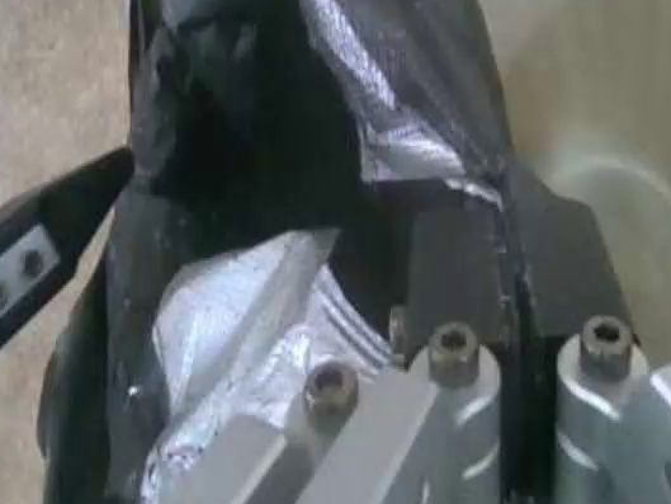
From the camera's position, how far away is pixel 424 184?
0.13 m

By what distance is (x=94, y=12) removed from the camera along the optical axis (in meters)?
0.68

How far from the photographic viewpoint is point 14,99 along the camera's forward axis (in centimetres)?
70.8

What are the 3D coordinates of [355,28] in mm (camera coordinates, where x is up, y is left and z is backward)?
(37, -5, -135)

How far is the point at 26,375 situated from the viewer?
64.6 cm

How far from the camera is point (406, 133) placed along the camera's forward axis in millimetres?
134

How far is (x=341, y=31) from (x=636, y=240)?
0.33 m

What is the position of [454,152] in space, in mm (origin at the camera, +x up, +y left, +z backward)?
(16, -26, -130)

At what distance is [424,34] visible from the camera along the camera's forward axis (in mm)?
135

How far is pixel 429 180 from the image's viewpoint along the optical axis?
133 millimetres

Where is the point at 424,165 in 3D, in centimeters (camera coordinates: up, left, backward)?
(1.4, -2.0, -13.3)

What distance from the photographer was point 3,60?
725mm

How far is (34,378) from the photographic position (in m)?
0.64
